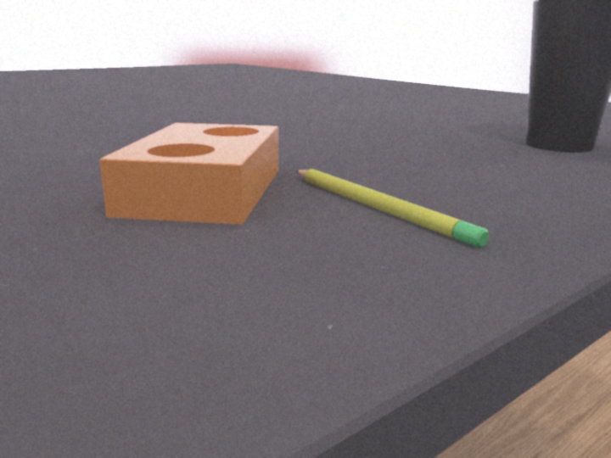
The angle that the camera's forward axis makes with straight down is 70 degrees.
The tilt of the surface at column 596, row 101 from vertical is 6 degrees.
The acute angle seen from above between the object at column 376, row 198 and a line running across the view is 54 degrees.
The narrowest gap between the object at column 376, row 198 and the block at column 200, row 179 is 1.3 cm.
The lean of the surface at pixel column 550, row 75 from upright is 6 degrees.
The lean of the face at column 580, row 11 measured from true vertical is 6 degrees.
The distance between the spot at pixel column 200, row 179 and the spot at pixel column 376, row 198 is 8.7 cm.
